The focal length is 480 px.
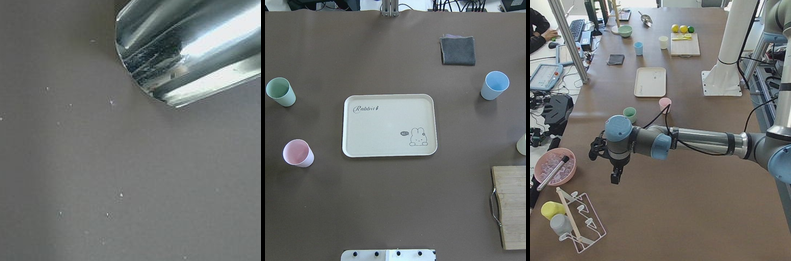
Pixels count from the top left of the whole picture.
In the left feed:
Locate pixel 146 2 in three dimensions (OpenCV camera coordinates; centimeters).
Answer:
(1.0, -8.0, 29.6)

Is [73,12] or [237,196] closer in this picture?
[73,12]

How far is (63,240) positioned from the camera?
1.094 feet

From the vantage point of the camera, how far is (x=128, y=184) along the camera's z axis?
0.330m

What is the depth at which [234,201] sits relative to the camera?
1.098ft

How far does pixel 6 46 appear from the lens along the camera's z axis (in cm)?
31.2

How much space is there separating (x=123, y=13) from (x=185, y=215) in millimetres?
142

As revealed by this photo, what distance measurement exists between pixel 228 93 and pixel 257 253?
11.1cm

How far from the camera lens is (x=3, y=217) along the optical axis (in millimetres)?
329

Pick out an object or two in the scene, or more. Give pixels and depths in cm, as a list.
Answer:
- metal scoop [241,29]: 29.4 cm

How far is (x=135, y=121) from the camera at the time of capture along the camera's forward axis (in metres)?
0.323

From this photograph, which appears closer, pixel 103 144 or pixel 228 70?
pixel 228 70

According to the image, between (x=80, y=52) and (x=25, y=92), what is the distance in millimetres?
45

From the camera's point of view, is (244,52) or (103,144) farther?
(103,144)

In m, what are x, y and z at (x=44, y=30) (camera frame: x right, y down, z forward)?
(-0.057, -0.066, 0.311)

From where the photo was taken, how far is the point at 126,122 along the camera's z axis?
0.323 meters

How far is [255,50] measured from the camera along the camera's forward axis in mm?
298

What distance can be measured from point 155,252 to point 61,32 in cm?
16.1
